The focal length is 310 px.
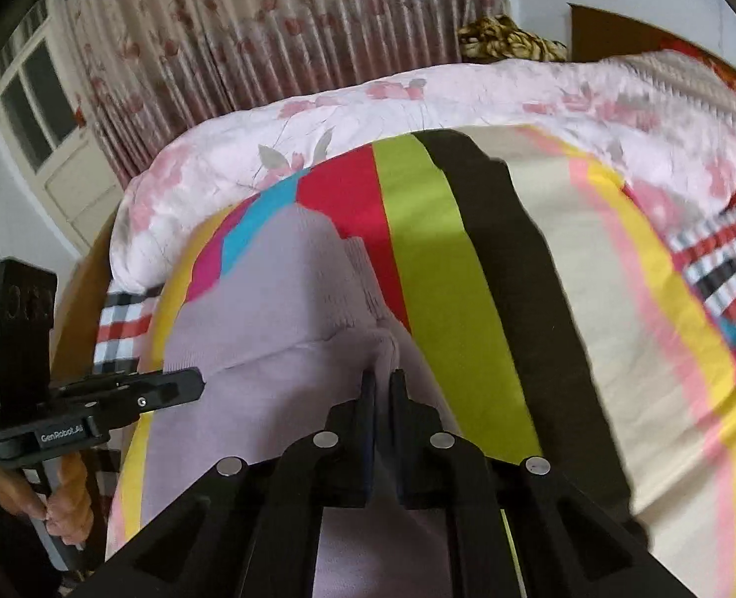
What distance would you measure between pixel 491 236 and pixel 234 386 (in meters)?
0.161

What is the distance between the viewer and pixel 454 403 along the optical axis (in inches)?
4.81

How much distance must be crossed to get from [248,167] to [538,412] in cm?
54.6

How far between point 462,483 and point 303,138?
1.756 feet

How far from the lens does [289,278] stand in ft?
0.549

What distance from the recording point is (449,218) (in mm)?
171

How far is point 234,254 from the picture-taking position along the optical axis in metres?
0.222

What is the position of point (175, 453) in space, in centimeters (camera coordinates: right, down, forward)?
(-10.9, 8.5, 13.1)

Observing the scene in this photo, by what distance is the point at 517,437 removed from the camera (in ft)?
0.355

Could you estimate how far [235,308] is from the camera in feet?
0.566

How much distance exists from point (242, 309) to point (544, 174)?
0.222m

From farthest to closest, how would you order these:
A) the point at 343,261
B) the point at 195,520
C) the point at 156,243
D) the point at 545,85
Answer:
the point at 545,85
the point at 156,243
the point at 343,261
the point at 195,520

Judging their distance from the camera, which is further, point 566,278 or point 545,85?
point 545,85

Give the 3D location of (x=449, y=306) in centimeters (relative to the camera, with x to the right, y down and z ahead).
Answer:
(4.0, 0.3, 14.7)

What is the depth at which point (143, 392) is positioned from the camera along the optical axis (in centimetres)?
13.4

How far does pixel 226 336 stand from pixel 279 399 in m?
0.056

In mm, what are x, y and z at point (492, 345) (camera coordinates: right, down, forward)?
(57, 21, 132)

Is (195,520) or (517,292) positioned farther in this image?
(517,292)

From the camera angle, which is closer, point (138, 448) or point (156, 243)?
point (138, 448)

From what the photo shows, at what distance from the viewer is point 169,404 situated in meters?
0.138

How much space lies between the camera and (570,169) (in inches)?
7.35

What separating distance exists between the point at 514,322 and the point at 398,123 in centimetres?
42.3

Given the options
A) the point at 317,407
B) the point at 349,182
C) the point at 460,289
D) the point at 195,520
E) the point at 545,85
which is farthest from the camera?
the point at 545,85
